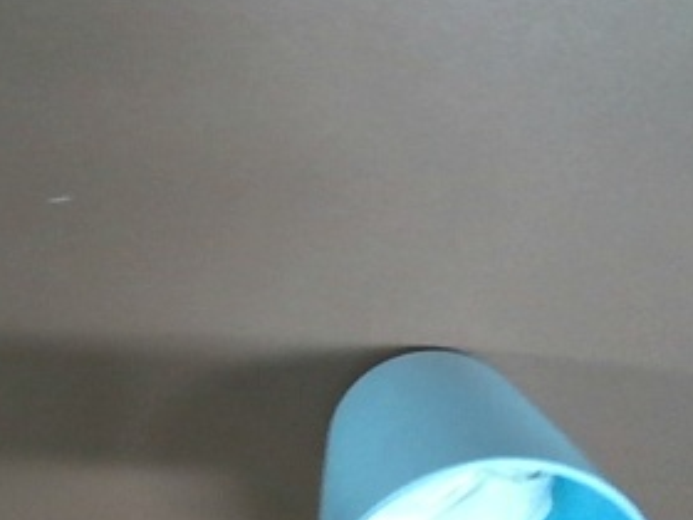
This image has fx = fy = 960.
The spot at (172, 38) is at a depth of 23.3 centimeters.
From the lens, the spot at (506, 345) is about 26.7 centimeters away.
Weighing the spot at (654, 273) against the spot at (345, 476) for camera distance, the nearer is the spot at (345, 476).
